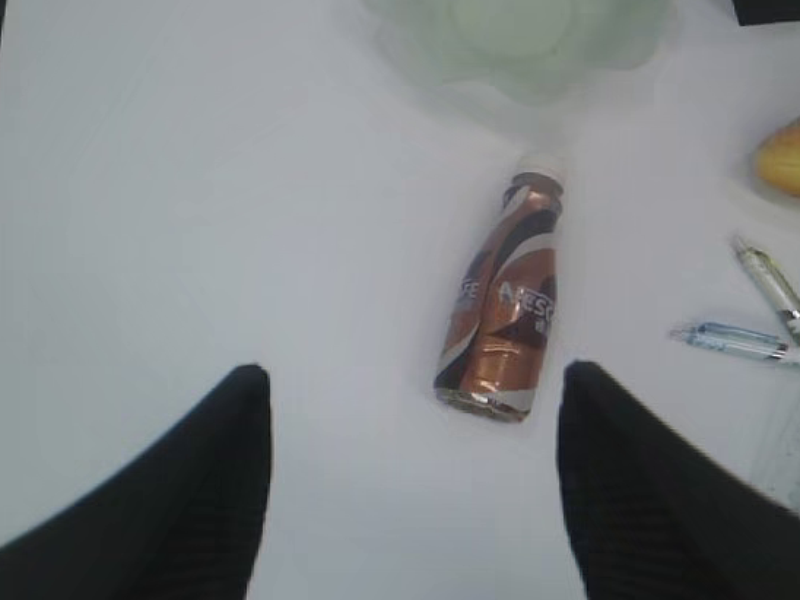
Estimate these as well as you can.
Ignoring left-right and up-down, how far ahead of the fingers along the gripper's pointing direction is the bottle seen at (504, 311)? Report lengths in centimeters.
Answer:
~25.4cm
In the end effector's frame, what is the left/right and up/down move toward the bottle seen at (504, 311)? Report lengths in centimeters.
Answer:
5.3cm to the right, 11.5cm down
